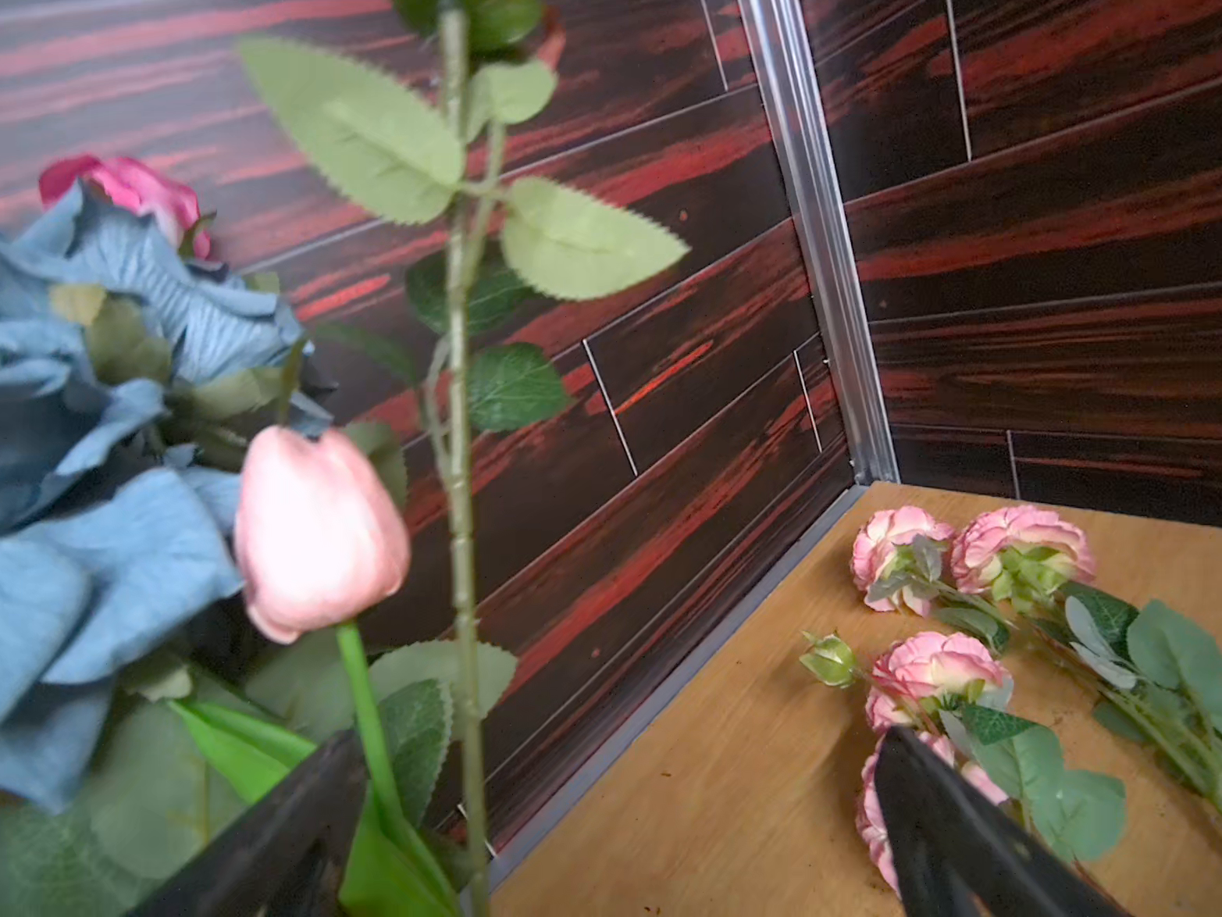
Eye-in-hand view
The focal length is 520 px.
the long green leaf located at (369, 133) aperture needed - 1.0 inches
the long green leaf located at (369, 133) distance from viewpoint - 4.6 inches
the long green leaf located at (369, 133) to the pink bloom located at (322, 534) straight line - 3.3 inches
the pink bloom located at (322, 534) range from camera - 4.3 inches
